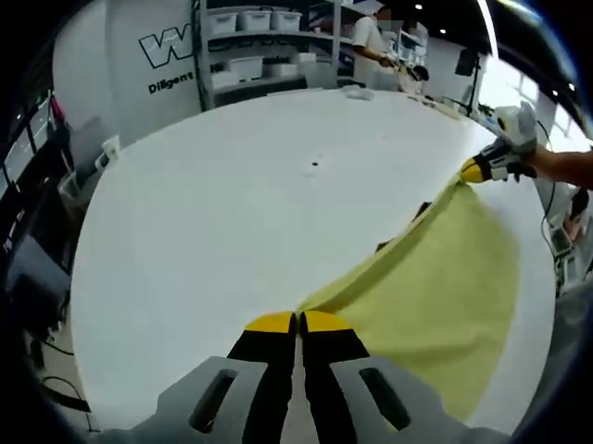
Input: Need the farther of the yellow garment @ 435,287 and the white table @ 232,213 from the camera. Tell me briefly.
Output: The more distant is the white table.
Input: Let me know the depth of the spot at 270,166. Use centimetres. Tell me briefly.
Output: The camera is 31.1 cm from the spot at 270,166.
Input: Compared with the spot at 321,250, is the spot at 266,147 closer to the camera? Answer yes or no.
Output: No.
Input: Going by depth from the camera, is the spot at 201,223 the nearer one relative to the spot at 317,67? Answer yes or no.
Output: Yes.
Input: Looking at this photo, would you say the spot at 258,285 is nearer to the camera than the spot at 418,306? Answer yes or no.
Output: No.
Input: How far off is the yellow garment @ 435,287 from the white table @ 232,213 (centimetres)? Tell me briefly.
Output: My estimate is 23.9 cm.
Input: How far is the spot at 201,223 from the spot at 266,147 (centimetres)? Tell me briefly.
Output: roughly 20.7 cm
